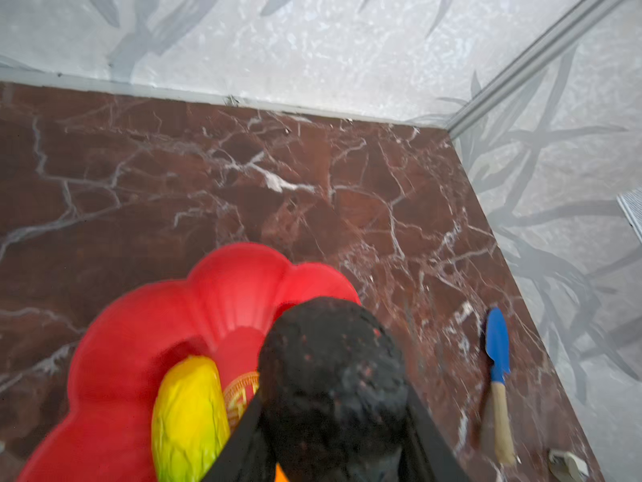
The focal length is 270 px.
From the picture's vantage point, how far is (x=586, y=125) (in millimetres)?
431

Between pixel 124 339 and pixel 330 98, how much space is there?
392 mm

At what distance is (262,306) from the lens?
0.861ft

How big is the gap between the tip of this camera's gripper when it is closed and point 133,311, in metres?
0.161

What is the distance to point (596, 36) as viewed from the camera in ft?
1.326

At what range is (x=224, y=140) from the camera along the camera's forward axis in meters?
0.321

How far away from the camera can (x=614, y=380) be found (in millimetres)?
442

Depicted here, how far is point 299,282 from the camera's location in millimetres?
263

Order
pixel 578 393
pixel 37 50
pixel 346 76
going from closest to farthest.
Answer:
pixel 37 50 → pixel 346 76 → pixel 578 393

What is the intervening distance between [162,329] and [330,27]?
0.349m

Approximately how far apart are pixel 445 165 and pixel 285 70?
35.2 centimetres

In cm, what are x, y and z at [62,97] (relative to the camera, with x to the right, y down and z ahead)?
(-23.3, -12.2, 26.2)

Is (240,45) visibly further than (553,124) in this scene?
No

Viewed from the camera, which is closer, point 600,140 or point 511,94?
point 600,140

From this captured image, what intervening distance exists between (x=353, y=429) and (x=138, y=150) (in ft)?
1.009

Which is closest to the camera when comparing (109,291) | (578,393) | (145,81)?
(109,291)

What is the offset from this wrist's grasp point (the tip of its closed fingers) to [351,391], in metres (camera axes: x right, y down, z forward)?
(0.001, -0.018, -0.033)

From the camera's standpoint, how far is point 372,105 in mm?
477

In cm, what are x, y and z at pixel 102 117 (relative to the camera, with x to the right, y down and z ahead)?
(-20.6, -10.9, 27.1)

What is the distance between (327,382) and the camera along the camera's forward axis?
0.205 feet

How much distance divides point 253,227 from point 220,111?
0.469 feet

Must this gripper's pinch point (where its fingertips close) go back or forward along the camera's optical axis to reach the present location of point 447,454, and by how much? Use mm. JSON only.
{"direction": "back", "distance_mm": 36}

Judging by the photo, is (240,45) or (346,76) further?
(346,76)

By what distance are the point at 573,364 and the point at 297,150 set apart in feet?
2.058

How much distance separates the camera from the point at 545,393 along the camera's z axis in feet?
1.430

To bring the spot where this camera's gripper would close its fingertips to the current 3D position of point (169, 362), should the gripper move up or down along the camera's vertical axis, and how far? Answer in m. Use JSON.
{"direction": "down", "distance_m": 0.038}

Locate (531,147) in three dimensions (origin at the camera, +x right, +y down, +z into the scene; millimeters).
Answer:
(412, -171, 501)
